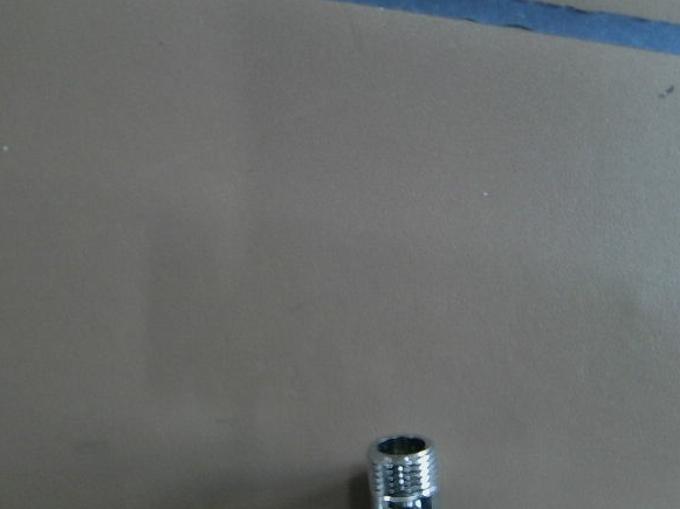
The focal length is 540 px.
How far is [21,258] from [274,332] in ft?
0.304

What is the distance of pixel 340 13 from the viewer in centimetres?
18.2

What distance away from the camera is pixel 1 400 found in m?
0.193

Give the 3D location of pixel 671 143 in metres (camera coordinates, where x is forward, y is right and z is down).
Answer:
(0.181, 0.111, -0.037)

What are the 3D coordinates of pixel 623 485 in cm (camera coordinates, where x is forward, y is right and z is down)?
(18.8, 9.9, 8.0)

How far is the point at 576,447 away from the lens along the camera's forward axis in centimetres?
18.7

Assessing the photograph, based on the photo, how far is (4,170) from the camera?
0.619ft

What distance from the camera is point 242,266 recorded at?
18.8cm

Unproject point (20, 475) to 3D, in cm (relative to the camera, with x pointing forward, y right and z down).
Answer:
(19.5, -11.5, 8.0)

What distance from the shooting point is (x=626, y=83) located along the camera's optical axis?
0.180m

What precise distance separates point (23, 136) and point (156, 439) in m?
0.115

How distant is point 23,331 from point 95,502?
0.066m

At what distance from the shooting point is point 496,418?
188 mm

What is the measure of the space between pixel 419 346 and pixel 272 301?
2.11 inches

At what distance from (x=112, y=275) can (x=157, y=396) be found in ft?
0.148

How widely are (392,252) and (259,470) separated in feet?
0.297

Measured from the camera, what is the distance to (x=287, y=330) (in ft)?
0.618

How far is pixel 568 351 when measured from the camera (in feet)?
0.609
